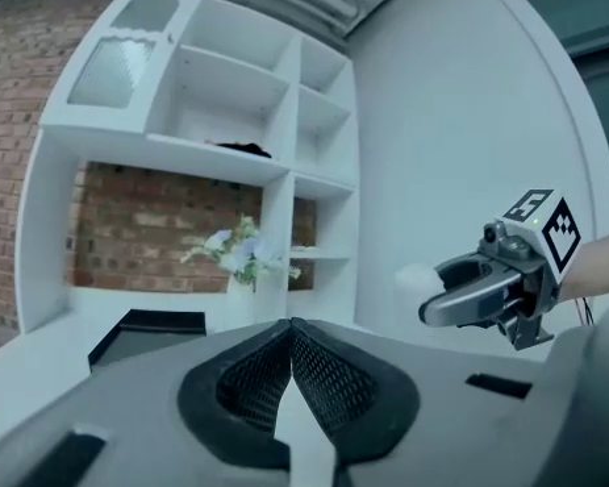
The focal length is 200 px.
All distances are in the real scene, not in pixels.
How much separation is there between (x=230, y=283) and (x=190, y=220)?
0.363m

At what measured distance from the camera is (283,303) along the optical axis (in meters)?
0.563

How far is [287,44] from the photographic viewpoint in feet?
1.959

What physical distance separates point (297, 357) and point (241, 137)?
0.795m

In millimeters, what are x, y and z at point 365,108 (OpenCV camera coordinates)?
(393, -817, 1049)

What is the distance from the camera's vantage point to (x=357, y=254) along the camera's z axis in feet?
2.338

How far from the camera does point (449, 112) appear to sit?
65.5cm

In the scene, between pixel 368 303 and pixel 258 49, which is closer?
pixel 258 49

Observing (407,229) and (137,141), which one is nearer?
(137,141)

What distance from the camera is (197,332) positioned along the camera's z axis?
0.396 m

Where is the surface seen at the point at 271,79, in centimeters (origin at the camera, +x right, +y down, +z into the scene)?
(-9.8, -53.9, 52.1)

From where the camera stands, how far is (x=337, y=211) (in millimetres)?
776

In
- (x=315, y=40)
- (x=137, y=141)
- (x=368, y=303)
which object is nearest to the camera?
(x=137, y=141)

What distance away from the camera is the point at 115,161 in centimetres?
44.0

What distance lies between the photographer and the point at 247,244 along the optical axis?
0.421 meters

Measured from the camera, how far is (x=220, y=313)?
1.968ft

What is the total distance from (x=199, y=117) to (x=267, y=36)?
1.513 feet

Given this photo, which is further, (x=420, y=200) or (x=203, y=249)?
(x=420, y=200)

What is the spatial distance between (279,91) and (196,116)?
1.072 feet

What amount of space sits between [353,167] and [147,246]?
0.806 m

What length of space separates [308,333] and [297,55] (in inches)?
34.59

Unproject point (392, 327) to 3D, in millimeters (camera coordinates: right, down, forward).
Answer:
(421, 401, 901)

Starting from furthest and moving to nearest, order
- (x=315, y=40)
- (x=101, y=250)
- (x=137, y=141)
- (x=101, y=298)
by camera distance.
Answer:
(x=315, y=40), (x=101, y=250), (x=101, y=298), (x=137, y=141)
